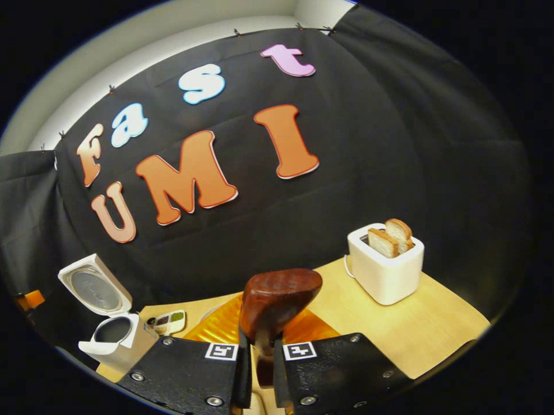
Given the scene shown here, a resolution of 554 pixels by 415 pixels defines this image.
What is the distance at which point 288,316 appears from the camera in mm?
70

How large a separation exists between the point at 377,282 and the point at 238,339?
15.49 inches

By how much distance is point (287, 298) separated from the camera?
0.066 metres

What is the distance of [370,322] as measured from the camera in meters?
0.318

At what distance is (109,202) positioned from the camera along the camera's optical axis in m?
0.627

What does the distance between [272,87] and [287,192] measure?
1.630 feet

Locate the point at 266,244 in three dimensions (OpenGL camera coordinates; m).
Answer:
(-0.041, -0.167, -0.731)

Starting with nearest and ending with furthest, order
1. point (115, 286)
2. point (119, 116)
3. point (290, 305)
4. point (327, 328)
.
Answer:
point (290, 305)
point (327, 328)
point (115, 286)
point (119, 116)

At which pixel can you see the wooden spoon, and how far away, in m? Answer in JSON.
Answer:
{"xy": [280, 300], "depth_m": 0.066}

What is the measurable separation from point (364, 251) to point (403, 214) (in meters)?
0.512

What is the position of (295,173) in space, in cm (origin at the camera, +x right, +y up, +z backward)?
(7.0, 14.5, -68.3)

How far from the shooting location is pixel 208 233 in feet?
2.275

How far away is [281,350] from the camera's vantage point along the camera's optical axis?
0.216 ft

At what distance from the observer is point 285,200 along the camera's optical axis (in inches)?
27.60

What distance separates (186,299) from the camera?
78.0 cm

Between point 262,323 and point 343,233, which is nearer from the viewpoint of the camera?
point 262,323

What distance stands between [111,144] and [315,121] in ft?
3.100

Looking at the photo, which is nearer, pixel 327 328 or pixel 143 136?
pixel 327 328
